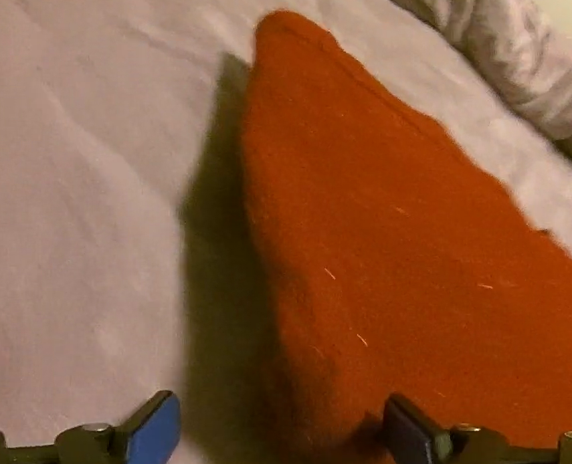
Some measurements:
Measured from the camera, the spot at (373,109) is 306 millimeters away.
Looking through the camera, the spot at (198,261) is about 212 millimeters away.
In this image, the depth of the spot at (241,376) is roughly 190 millimeters.
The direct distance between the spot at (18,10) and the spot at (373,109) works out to 222 millimeters.
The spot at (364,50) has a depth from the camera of 507 millimeters.
